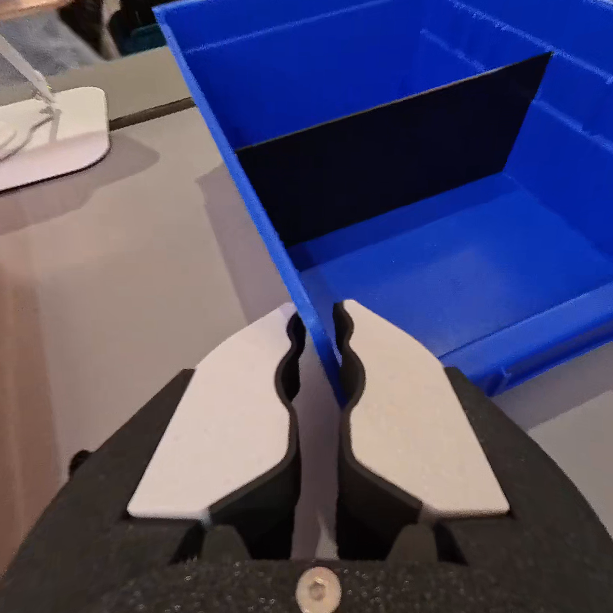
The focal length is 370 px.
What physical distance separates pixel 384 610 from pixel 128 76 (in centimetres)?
56.2

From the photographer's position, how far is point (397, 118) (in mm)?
213

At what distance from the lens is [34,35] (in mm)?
1290

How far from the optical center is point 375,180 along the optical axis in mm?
239

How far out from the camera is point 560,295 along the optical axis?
0.683ft

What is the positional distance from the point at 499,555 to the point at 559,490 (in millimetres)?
18

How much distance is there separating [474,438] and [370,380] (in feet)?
0.087

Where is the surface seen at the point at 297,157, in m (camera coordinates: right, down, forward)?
(-0.004, -0.079, 0.209)

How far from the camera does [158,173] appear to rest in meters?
0.337

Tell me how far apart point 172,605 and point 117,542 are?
17 millimetres

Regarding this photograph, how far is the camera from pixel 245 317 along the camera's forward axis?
230mm

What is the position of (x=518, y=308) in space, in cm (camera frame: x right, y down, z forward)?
(12.1, 0.2, 20.6)

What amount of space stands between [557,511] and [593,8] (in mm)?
259

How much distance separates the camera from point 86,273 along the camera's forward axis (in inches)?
10.67

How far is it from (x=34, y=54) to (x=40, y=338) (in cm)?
150.0

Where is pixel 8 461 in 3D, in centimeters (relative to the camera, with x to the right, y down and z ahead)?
(-15.2, 8.0, 19.2)

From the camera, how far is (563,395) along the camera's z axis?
6.91 inches

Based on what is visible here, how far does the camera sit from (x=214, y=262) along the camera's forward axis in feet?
0.861
